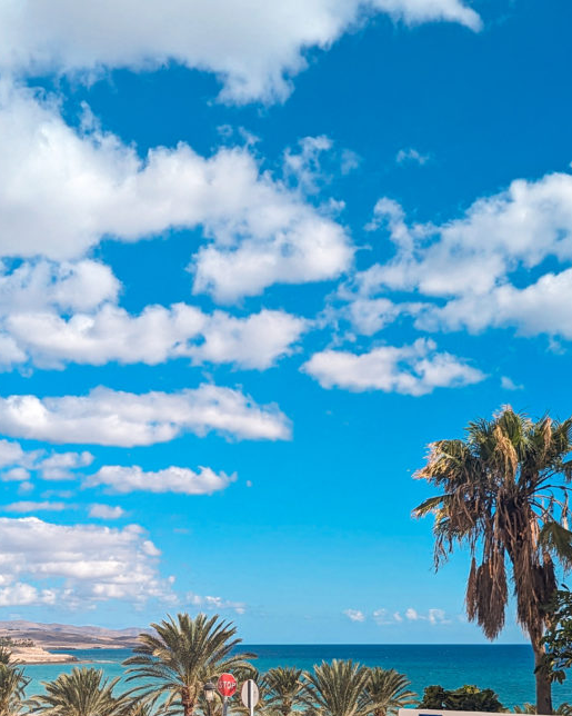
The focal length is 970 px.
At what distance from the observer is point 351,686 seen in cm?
4477

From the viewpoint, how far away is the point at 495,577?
19.8 metres

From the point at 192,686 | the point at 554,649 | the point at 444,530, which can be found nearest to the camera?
the point at 554,649

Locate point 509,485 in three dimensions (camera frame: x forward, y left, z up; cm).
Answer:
(2000, -457, -262)

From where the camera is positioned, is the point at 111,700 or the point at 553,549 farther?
the point at 111,700

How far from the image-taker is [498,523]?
20.0m

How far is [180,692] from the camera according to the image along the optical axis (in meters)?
41.2

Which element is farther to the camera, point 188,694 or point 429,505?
point 188,694

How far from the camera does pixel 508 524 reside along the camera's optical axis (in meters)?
19.8

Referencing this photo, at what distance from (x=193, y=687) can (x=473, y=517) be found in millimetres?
24037

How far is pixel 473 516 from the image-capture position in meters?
20.3

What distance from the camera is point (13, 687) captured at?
153ft

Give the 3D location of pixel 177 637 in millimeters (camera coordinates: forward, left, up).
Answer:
(40484, 4541, -11668)

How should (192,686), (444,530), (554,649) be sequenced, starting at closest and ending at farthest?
(554,649), (444,530), (192,686)

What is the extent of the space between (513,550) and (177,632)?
2404cm

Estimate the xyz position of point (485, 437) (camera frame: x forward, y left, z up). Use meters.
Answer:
(20.65, -4.23, -1.69)

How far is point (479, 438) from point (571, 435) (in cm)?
188

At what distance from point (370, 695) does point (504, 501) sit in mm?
30289

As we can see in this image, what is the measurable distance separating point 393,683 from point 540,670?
102 feet

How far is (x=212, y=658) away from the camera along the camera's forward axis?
40634 mm

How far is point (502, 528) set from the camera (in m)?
19.9

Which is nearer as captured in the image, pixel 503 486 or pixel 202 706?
pixel 503 486

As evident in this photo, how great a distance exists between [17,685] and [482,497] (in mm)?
36007
